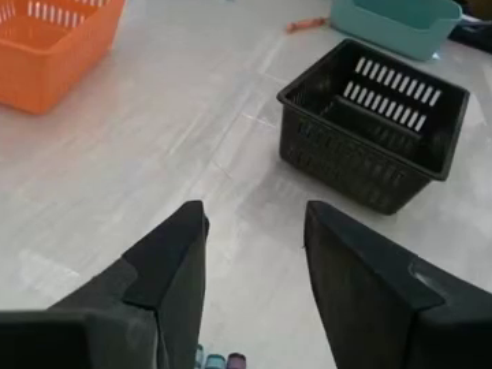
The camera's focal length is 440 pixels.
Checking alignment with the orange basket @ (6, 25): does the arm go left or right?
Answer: Looks like left.
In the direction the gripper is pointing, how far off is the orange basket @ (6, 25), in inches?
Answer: It's 11.9 inches.
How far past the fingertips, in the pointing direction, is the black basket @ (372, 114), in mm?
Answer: 288 millimeters in the pointing direction.
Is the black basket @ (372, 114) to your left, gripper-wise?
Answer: No.
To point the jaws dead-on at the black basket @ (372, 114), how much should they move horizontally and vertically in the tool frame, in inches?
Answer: It's 5.1 inches right and 2.1 inches down.
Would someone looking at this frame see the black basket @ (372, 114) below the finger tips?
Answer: No.
